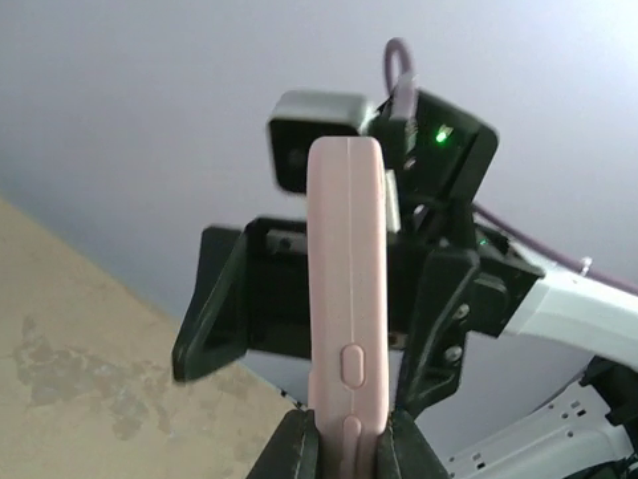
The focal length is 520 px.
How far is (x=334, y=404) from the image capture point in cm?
8.0

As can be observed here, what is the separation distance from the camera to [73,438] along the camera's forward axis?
1.587ft

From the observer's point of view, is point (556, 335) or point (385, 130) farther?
point (556, 335)

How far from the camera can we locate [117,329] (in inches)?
25.11

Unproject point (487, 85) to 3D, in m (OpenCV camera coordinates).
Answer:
(0.220, -0.200, 0.670)

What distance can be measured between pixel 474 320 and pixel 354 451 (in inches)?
10.45

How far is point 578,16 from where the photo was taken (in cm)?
63.7

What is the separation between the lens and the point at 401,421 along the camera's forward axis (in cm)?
8.2

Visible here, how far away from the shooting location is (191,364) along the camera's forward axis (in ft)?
0.66

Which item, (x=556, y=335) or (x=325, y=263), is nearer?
(x=325, y=263)

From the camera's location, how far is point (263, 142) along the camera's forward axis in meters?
0.72

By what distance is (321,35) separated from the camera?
66.9 cm

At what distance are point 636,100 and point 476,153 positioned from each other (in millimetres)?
493

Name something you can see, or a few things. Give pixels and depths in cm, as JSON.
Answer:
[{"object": "pink case", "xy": [346, 281], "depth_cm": 8.1}]

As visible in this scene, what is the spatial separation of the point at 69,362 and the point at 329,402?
1.802ft

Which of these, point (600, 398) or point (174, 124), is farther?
point (174, 124)

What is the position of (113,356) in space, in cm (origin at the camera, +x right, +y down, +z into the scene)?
(-23.5, 13.4, 59.9)

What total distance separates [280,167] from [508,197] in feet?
1.84
